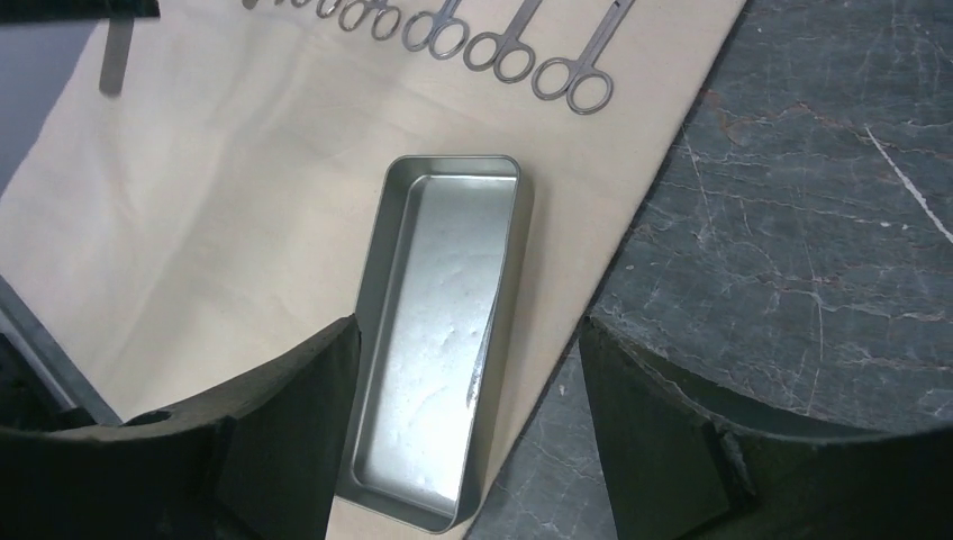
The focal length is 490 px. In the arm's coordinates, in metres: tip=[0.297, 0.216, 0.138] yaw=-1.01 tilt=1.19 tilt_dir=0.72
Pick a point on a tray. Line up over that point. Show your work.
Tray: at (451, 227)
Where the gripper would land: (557, 361)
Error right in the image ≈ -0.063 m
Error up in the image ≈ 0.084 m
Image right, in the arm's axes = (cos(yaw), sin(yaw)) = (cos(-1.01), sin(-1.01)) = (0.532, -0.847)
Image up, in the arm's axes = (-sin(yaw), cos(yaw)) = (0.847, 0.532)
Move = error right × image right + error up × image up = -0.063 × (0.532, -0.847) + 0.084 × (0.847, 0.532) = (0.038, 0.098) m
New position = tip + move = (0.297, 0.216) + (0.038, 0.098) = (0.335, 0.314) m
Distance to move = √(0.038² + 0.098²) = 0.105 m
Already lined up (within 0.02 m)? 0.105 ≥ 0.02, so no
